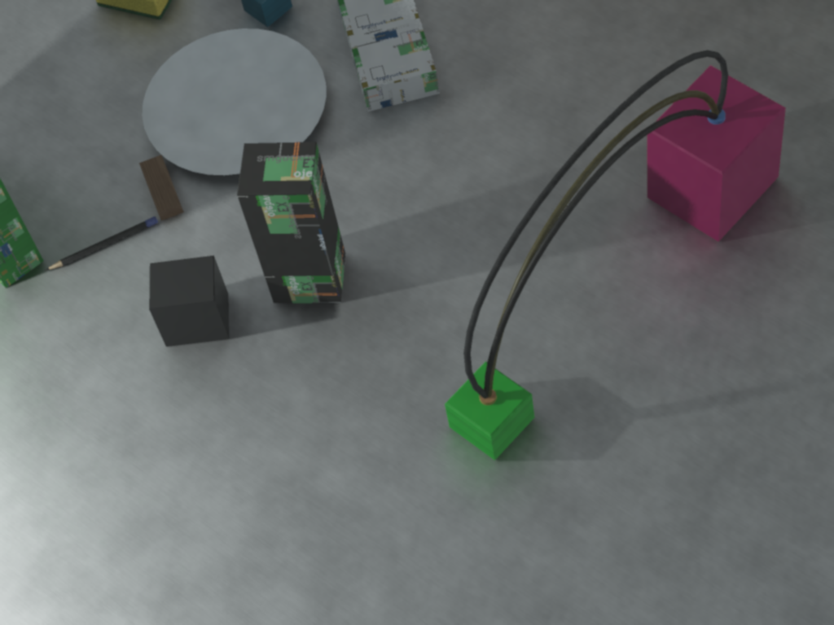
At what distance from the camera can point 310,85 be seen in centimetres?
202.1

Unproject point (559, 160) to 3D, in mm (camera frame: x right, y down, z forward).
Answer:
(157, -168, 1939)

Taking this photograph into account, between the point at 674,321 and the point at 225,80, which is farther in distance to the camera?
the point at 225,80

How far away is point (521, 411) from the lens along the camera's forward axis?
5.686ft

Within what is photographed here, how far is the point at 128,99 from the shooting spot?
6.748 feet

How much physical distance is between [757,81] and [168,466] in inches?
30.72

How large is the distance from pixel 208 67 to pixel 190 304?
0.38 meters

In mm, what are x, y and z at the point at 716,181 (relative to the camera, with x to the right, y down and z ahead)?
(303, -132, 1774)

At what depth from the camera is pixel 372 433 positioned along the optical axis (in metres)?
1.78

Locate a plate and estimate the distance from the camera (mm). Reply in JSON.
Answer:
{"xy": [232, 98], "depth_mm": 2034}

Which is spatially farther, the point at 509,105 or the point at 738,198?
the point at 509,105

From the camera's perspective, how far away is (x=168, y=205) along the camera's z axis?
76.65 inches

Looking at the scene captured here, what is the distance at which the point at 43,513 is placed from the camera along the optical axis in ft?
5.83

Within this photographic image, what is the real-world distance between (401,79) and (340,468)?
47.2cm

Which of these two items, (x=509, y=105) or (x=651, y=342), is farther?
(x=509, y=105)

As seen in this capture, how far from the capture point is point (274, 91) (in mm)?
2033

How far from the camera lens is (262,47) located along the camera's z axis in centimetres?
206.1

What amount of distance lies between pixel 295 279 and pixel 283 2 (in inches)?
16.44
